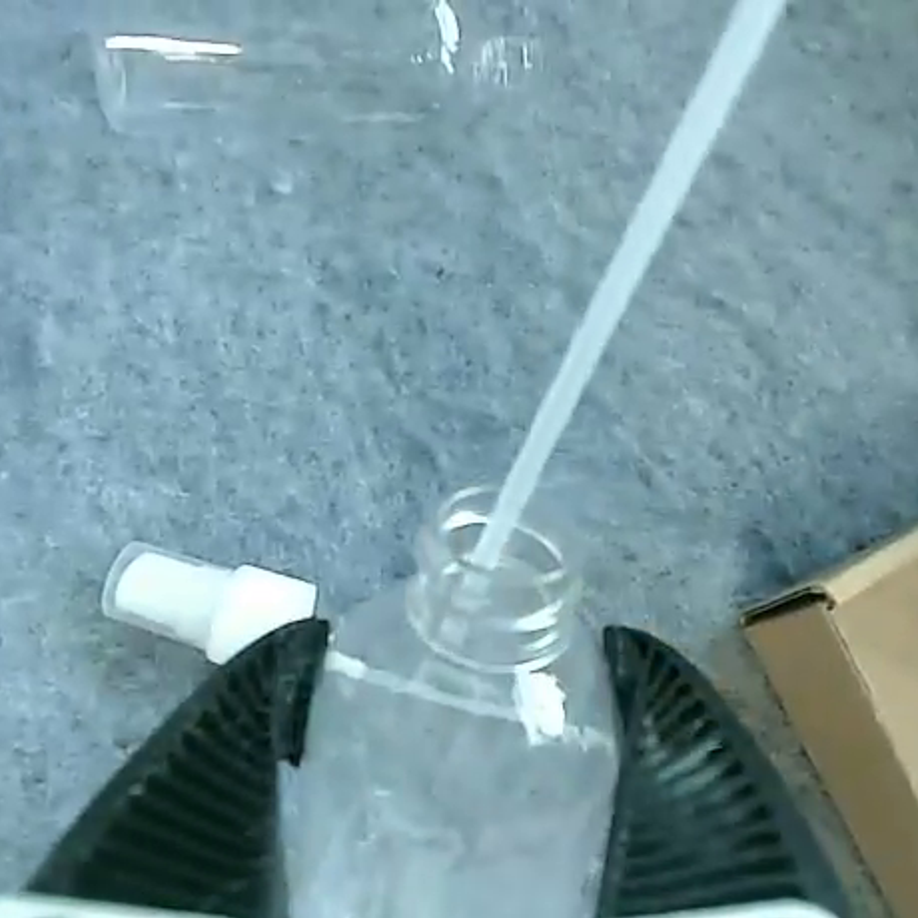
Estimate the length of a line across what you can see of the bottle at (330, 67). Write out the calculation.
True span ≈ 12.2 cm
Opposite edges: (94, 67), (539, 67)
Apparent span = 539 - 94 = 445 px
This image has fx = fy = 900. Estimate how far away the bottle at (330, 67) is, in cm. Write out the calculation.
Distance from the camera = focal length × true span / apparent span = 900 × 12.2 / 445 = 24.7 cm
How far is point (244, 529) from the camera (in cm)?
20.9
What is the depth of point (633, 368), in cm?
24.2
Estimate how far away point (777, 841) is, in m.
0.083
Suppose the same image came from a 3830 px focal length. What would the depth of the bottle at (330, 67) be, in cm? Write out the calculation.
Distance from the camera = focal length × true span / apparent span = 3830 × 12.2 / 445 = 105.0 cm
